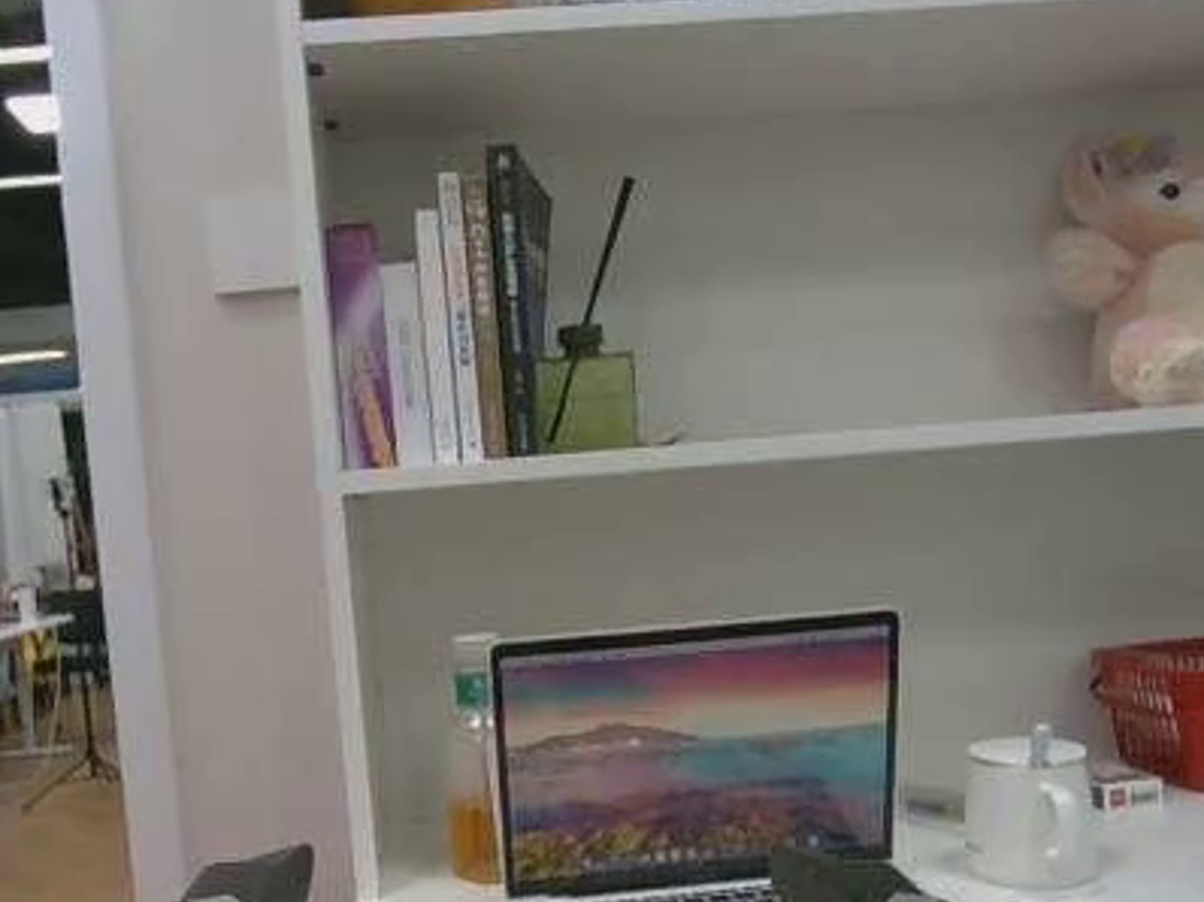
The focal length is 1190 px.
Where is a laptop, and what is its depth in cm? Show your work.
Pixel: (667, 755)
Opposite edges: (500, 807), (893, 791)
Size in the image = √((893 - 500)² + (807 - 791)²) = 393 px
Actual size ≈ 29.8 cm
Distance = focal length · actual size / size in the image = 1190 · 29.8 / 393 = 90.2 cm
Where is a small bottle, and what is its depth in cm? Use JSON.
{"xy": [470, 797], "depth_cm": 97.7}
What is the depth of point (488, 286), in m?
0.981
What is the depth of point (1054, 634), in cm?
121.1
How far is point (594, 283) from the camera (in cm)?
106.8
